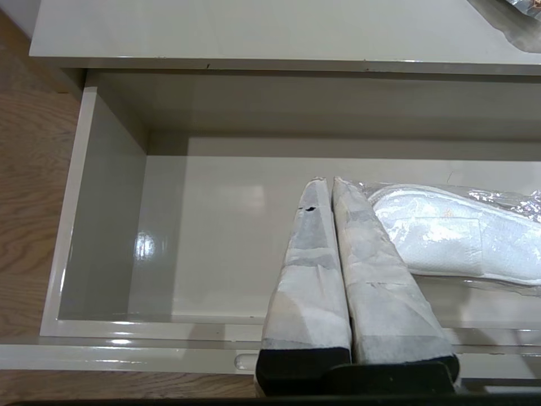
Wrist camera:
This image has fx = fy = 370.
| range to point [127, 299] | 0.517 m |
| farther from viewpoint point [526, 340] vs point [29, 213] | point [29, 213] |
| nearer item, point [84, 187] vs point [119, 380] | point [84, 187] |
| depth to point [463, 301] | 0.489 m |
